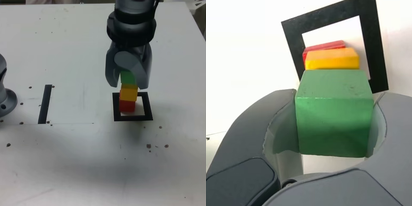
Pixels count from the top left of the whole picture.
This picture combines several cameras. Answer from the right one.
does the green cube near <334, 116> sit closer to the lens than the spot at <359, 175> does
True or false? false
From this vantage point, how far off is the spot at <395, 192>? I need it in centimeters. 5.5 cm
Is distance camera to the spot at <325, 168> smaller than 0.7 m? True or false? true
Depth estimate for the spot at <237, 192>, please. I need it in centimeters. 6.3 cm
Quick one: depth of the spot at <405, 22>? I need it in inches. 8.5 in
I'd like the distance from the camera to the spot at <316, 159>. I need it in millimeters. 291 mm
